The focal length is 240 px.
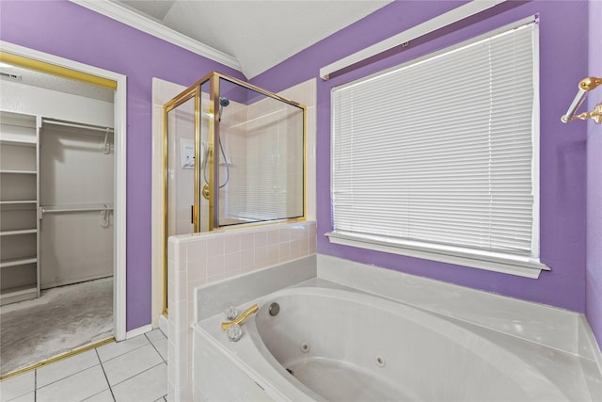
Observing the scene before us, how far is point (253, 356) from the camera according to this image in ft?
3.27

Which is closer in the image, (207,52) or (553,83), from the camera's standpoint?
(553,83)

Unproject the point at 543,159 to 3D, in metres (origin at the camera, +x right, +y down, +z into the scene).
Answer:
(1.07, -0.18, 1.07)

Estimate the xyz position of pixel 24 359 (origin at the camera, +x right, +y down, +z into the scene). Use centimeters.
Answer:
(-183, 105, 161)

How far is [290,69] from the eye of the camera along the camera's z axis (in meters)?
2.20

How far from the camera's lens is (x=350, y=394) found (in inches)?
49.7

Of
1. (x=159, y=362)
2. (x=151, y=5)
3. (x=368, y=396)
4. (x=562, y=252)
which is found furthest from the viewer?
(x=151, y=5)

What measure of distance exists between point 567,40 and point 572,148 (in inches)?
18.1

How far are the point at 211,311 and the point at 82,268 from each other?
2912 millimetres

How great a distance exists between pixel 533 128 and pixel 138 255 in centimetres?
261

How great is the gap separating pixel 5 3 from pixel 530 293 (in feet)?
10.7

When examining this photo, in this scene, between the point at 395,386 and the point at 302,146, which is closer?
the point at 395,386

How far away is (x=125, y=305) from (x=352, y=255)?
70.2 inches

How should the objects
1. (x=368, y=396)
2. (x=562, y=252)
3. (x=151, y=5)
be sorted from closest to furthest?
(x=562, y=252), (x=368, y=396), (x=151, y=5)

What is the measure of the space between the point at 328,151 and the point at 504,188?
1101 mm

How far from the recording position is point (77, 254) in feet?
10.0

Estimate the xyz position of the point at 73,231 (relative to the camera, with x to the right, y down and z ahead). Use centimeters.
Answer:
(-285, 38, 304)

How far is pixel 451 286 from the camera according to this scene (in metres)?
1.32

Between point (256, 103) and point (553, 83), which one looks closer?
point (553, 83)

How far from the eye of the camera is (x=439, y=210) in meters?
1.38

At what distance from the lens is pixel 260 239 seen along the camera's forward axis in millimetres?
1559

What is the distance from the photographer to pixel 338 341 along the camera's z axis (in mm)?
1470

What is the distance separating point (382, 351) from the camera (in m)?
1.33
